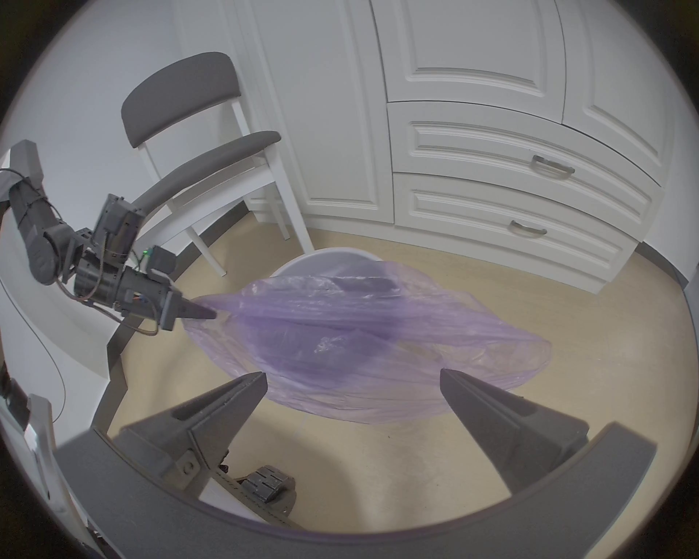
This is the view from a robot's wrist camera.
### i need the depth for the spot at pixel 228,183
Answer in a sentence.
Relative to the camera, the spot at pixel 228,183 sits at a depth of 291 millimetres.

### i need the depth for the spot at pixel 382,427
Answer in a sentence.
Relative to the camera, the spot at pixel 382,427 sits at a depth of 315 millimetres.

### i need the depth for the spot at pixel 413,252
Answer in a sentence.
Relative to the camera, the spot at pixel 413,252 sits at a depth of 626 millimetres.

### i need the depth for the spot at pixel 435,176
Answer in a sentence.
Relative to the camera, the spot at pixel 435,176 sits at a depth of 425 millimetres.

